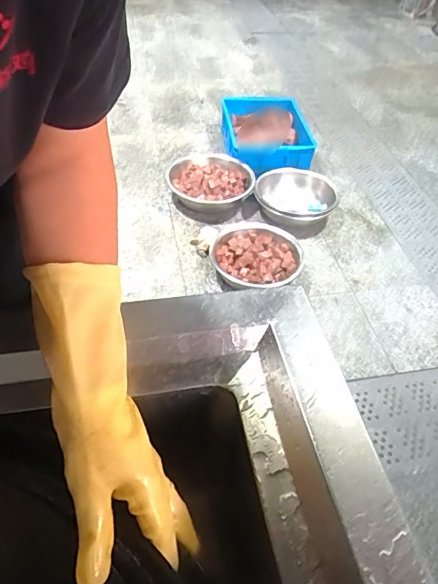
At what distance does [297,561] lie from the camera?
33.7cm

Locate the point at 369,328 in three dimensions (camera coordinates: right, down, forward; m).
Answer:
(0.525, 0.128, 1.560)

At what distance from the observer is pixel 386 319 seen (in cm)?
155.8

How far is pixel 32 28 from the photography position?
0.254 meters

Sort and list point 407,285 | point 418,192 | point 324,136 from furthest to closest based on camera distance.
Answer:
point 324,136 → point 418,192 → point 407,285

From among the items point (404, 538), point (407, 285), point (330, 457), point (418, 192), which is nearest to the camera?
point (404, 538)

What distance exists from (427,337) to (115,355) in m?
1.407

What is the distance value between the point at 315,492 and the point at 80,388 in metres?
0.206

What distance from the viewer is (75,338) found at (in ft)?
1.180

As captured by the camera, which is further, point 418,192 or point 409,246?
point 418,192

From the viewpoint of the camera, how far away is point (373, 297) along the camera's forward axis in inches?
64.87

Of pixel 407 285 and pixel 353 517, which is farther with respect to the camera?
pixel 407 285

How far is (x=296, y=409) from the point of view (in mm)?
407

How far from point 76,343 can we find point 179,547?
0.645 ft

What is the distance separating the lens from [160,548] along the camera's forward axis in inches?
14.00

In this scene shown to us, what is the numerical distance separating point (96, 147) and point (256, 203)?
1.567 m

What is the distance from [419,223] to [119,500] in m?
1.950

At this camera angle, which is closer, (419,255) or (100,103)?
(100,103)

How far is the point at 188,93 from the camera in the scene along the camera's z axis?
272.8 cm

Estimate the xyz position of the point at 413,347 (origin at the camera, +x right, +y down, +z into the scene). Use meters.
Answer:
(0.651, 0.185, 1.496)

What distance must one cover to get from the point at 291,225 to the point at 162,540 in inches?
61.69

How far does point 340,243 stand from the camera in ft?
6.023

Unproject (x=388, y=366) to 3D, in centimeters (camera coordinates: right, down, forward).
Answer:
(53.9, 23.9, 142.3)
